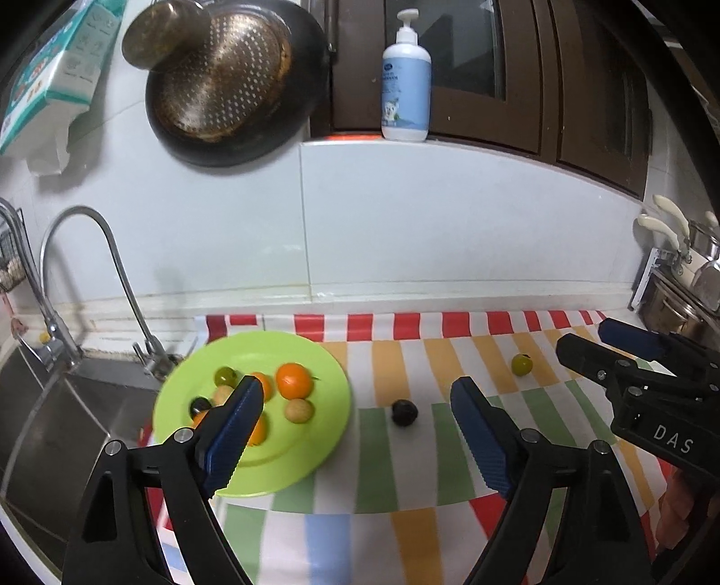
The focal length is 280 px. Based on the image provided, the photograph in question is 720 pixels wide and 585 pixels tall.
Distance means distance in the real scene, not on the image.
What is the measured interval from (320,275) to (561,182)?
0.388m

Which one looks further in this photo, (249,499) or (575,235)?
(575,235)

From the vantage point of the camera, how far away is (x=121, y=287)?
1.141ft

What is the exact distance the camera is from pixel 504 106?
0.298 meters

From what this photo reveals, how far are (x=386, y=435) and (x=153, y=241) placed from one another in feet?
1.300

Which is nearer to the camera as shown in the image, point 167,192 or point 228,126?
point 228,126

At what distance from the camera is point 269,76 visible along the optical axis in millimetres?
189

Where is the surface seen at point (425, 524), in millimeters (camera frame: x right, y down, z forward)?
(56, 178, 168)

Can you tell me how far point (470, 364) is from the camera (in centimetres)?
32.5

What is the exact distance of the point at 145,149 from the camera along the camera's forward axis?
239 mm

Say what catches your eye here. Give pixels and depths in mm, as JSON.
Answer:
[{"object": "small round dark fruit", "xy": [403, 412], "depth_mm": 248}, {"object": "lime-green plate", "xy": [328, 427], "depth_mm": 240}, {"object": "striped cloth", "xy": [405, 477], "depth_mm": 209}]

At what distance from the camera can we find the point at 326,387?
0.283m

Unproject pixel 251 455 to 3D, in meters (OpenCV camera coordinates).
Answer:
(-0.099, 0.140, 0.219)

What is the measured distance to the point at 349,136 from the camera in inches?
11.81

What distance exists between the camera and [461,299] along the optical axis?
15.06 inches

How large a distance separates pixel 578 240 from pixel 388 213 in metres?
0.342

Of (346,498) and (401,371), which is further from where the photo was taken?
(401,371)

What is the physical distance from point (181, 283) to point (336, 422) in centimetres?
30.5
